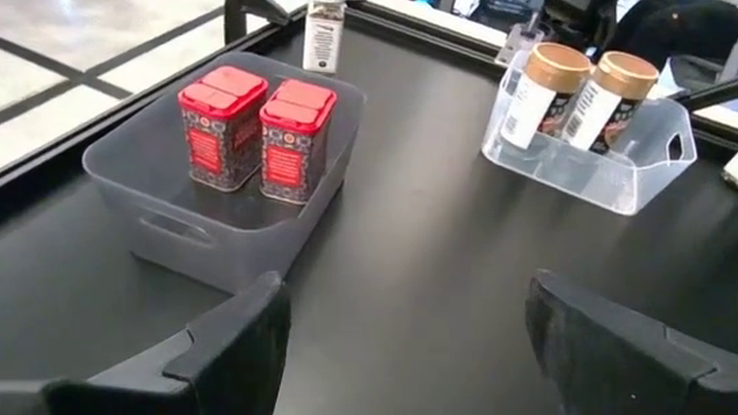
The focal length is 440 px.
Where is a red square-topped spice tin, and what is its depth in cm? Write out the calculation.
Location: (221, 101)
Edges: (214, 187), (226, 66)
Apparent size = sqrt((226 - 214)^2 + (187 - 66)^2) = 122 px
Physical size ≈ 10.3 cm
Distance from the camera = focal length * physical size / apparent size = 440 * 10.3 / 122 = 37.1 cm
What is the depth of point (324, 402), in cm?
28.2
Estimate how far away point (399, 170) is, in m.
0.47
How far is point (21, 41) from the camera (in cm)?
215.4
